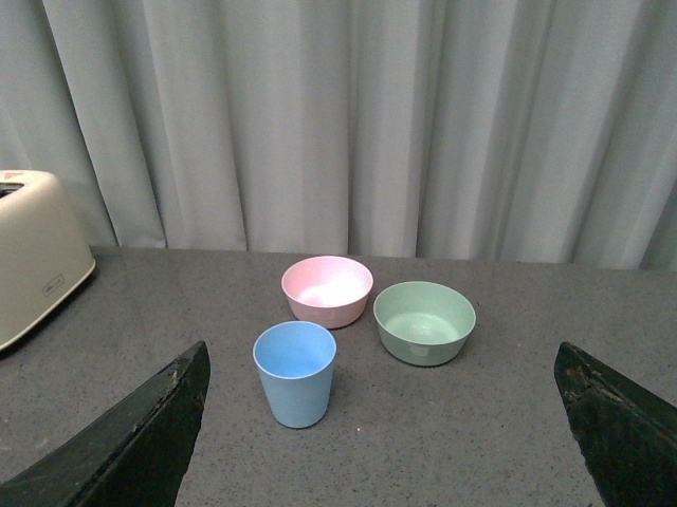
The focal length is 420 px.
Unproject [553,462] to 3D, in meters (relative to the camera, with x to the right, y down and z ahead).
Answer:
(0.191, 0.181, 0.370)

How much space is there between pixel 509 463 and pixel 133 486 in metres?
0.380

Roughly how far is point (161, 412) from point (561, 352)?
3.45 inches

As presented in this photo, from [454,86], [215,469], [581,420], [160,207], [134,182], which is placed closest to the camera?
[581,420]

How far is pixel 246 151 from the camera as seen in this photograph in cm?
62.0

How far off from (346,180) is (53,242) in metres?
0.404

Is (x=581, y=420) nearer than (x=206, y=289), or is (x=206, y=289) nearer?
(x=581, y=420)

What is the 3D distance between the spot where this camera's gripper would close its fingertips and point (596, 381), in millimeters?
47

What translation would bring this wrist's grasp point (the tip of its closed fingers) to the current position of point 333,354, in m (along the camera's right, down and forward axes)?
(-0.013, 0.063, 0.275)

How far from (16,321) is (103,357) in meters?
0.112

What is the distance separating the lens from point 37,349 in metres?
0.501

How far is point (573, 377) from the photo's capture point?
9.3cm

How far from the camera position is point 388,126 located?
1.917 feet

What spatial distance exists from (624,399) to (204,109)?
58.4 cm

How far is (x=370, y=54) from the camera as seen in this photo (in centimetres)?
55.3

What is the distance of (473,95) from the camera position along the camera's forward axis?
1.887 ft

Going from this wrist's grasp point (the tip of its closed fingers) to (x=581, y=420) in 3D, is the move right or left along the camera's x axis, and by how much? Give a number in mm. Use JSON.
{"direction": "right", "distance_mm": 44}

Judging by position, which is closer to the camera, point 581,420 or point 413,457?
point 581,420

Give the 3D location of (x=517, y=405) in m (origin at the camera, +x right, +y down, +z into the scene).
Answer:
(0.181, 0.149, 0.425)

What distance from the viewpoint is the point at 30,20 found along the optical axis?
521 millimetres

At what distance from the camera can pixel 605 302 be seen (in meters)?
0.579

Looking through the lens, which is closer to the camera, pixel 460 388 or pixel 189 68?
pixel 460 388

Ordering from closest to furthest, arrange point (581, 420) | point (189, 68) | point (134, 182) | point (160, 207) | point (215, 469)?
point (581, 420)
point (215, 469)
point (189, 68)
point (134, 182)
point (160, 207)

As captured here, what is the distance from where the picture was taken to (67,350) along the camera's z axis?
1.636 ft

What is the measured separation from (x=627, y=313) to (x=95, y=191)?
2.596 ft

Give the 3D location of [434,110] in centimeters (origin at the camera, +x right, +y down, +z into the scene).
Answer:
(13.7, -21.4, 60.3)

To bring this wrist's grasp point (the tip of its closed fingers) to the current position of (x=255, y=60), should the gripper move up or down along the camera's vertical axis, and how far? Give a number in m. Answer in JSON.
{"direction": "up", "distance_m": 0.282}
